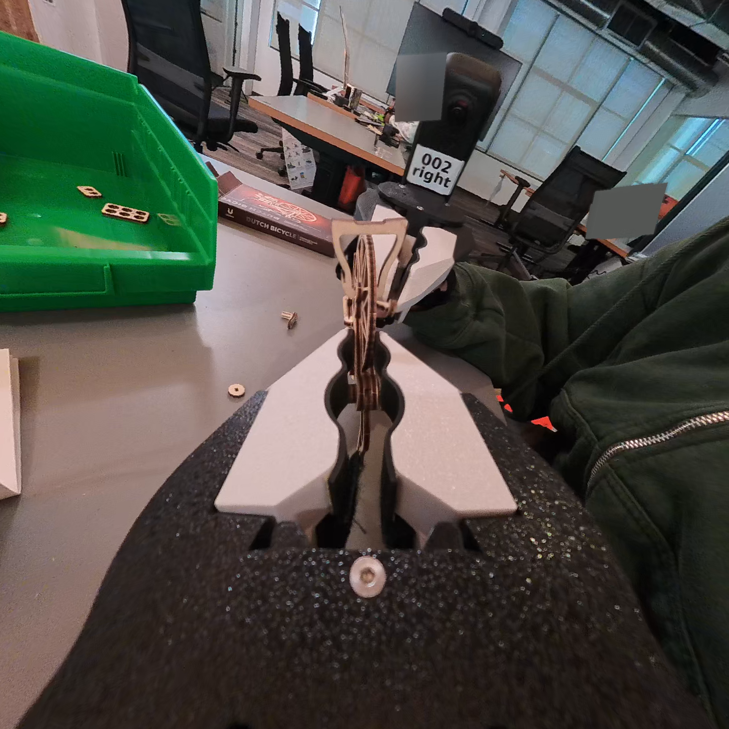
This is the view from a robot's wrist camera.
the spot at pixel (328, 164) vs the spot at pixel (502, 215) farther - the spot at pixel (502, 215)
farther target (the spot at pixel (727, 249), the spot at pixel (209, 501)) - the spot at pixel (727, 249)
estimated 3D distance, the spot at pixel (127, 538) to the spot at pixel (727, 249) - 0.405 m
